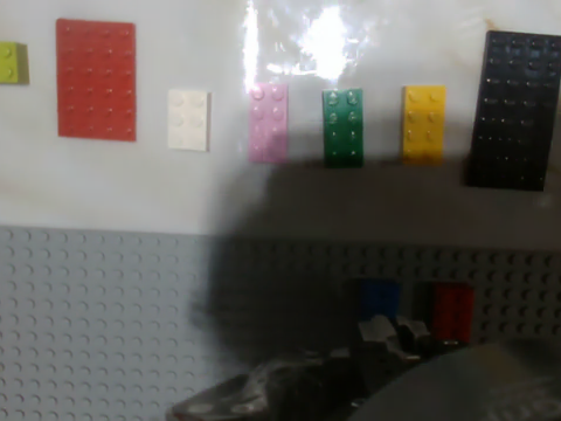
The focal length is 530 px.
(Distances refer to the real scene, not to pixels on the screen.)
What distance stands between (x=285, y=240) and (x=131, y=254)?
0.224 ft

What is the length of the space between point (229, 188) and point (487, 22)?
0.127 meters

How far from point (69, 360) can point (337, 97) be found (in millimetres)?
168

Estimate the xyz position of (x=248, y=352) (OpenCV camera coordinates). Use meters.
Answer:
(-0.015, 0.065, 0.242)

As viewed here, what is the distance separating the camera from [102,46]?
0.219 meters

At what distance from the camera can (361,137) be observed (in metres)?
0.218

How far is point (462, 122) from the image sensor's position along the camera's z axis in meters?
0.221

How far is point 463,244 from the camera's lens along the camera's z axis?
9.05 inches

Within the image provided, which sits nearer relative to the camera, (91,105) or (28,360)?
(91,105)

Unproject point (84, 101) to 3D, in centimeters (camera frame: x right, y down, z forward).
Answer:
(-8.1, -4.5, 22.4)

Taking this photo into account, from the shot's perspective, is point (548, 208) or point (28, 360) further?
point (28, 360)

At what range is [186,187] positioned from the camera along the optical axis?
0.756 ft

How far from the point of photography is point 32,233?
23.6 cm

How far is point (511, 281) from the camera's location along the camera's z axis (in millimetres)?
230

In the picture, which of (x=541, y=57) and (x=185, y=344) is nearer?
(x=541, y=57)

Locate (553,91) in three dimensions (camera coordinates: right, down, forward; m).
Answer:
(0.112, -0.049, 0.215)

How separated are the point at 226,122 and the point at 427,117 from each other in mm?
83

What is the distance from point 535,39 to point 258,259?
0.146 m

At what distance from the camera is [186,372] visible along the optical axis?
244mm

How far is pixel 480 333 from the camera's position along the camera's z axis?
23.6 cm

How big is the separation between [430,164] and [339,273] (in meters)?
0.061
